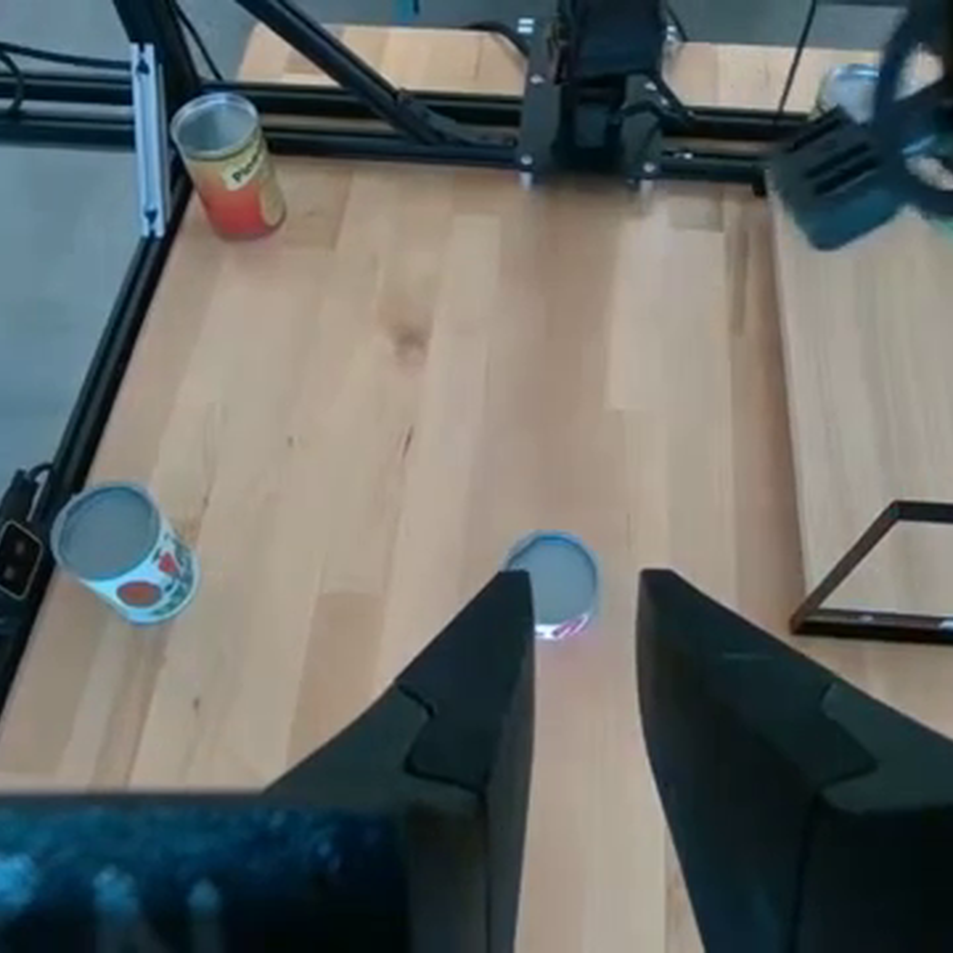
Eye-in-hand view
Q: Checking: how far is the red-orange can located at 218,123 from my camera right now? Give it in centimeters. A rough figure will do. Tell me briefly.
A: The camera is separated from the red-orange can located at 218,123 by 67 cm.
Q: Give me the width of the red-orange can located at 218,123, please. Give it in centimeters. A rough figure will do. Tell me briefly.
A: The physical width of the red-orange can located at 218,123 comes out to 6 cm.
